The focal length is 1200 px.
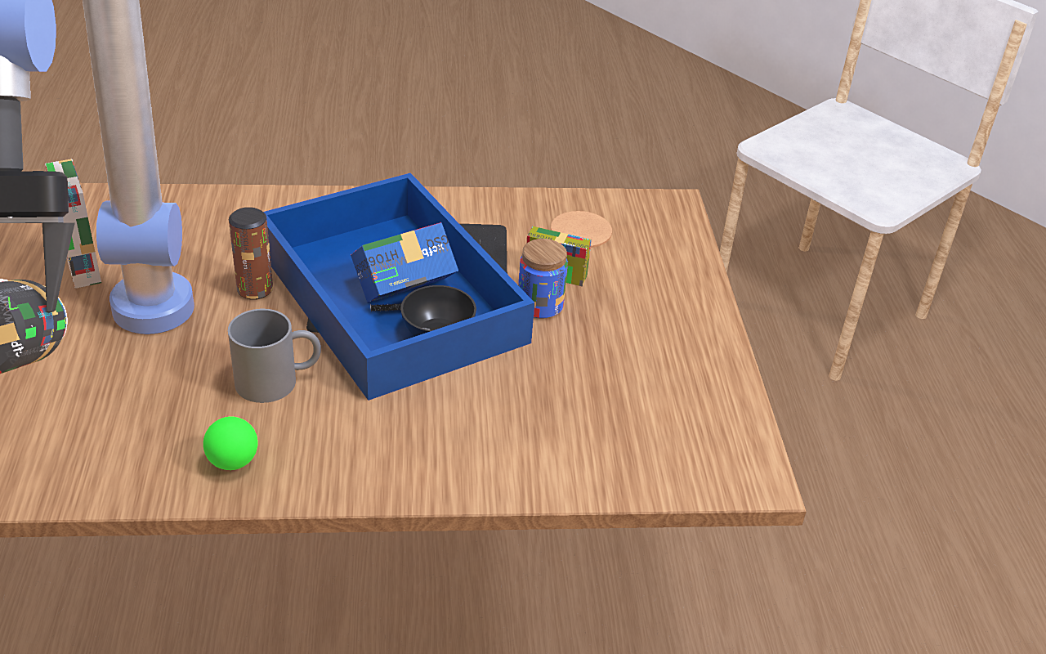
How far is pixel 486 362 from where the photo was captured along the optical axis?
1.70 metres

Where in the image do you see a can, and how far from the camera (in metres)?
[251,253], 1.720 metres

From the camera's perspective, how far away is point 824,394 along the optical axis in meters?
2.87

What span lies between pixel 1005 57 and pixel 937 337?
2.436 feet

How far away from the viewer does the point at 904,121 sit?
12.137 ft

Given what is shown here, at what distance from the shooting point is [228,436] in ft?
4.82

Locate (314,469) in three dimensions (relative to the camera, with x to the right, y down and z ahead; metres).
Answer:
(-0.264, 0.181, 1.519)

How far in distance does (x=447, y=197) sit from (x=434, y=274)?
290 millimetres

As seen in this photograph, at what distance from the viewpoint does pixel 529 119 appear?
3802 mm

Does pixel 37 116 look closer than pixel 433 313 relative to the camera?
No

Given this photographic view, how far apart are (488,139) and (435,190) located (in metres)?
1.70

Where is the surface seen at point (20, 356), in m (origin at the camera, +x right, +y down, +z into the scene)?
(-0.465, 0.027, 1.111)

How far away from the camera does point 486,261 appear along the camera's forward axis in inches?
69.24

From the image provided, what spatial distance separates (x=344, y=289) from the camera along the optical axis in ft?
5.92

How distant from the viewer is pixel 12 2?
3.611 ft

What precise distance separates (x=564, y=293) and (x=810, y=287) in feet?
5.20

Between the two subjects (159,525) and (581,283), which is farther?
(581,283)

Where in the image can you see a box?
[404,262]
